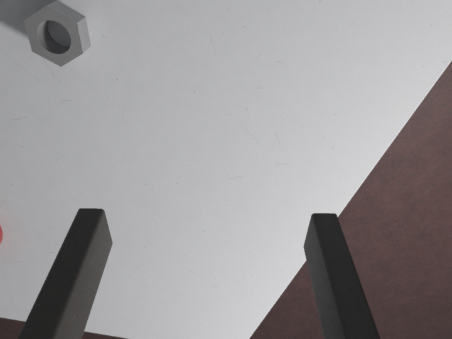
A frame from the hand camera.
From the tips of the fingers, how far is it to the nut? 0.176 m
How far do the fingertips need to slide left or right to match up with the spot at (31,11)? left: 0.118 m
How far is the spot at (361,86) from my fingertips? 0.180 m
Distance from the end of the fingers to the spot at (88,206), please. 0.220 m
Robot, how far forward along the approach axis is the spot at (31,11) from your fingertips? 0.145 m
